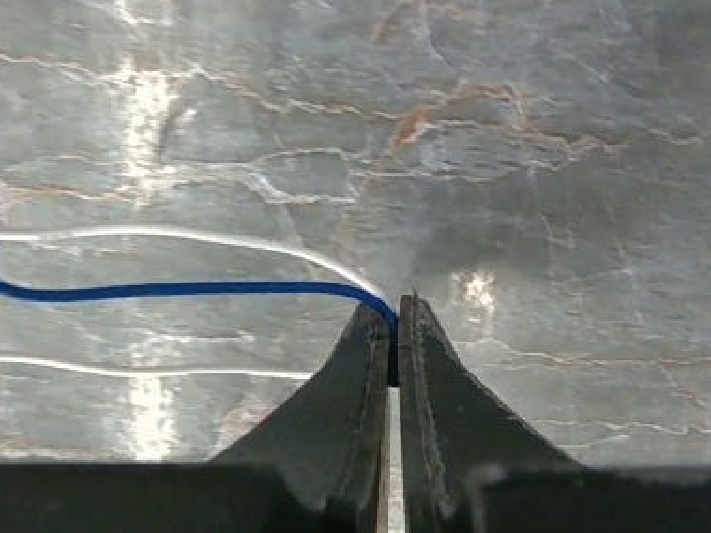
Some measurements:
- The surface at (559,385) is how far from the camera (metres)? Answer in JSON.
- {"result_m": 0.169}
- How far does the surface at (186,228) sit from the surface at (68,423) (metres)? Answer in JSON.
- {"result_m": 0.066}
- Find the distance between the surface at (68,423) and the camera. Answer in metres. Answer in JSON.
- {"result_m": 0.201}
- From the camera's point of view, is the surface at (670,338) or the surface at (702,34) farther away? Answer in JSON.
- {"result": "surface at (670,338)"}
